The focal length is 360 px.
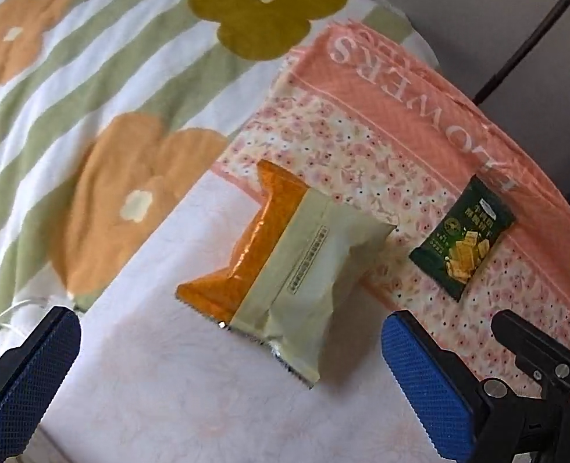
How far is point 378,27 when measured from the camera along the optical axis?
51.6cm

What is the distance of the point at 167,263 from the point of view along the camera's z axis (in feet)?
0.823

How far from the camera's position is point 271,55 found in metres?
0.514

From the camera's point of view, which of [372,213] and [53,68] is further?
[53,68]

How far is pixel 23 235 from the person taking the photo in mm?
396

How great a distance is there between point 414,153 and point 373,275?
11.0 centimetres

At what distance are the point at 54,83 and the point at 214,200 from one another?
18.07 inches

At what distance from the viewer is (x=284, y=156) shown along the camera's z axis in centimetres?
27.5

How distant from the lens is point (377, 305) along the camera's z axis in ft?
0.817

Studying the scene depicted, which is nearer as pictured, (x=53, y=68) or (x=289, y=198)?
(x=289, y=198)

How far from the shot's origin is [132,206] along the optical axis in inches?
17.54

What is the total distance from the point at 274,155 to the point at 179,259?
4.26 inches

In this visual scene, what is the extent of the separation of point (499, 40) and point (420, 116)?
0.532 metres

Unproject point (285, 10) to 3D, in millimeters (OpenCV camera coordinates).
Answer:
(12, -374, 527)

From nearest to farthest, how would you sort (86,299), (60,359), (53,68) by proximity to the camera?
(60,359) → (86,299) → (53,68)

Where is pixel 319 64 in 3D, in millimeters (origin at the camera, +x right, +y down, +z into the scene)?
(35, -150, 299)

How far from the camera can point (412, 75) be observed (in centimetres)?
26.1

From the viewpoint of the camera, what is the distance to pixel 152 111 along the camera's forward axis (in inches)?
18.85

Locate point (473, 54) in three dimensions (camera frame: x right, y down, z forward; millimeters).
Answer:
(432, -374, 644)

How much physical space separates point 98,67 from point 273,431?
0.585 metres

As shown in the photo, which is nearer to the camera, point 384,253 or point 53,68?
point 384,253

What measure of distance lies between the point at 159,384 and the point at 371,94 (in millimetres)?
288

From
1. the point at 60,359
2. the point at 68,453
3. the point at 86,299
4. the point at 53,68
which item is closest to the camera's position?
the point at 60,359
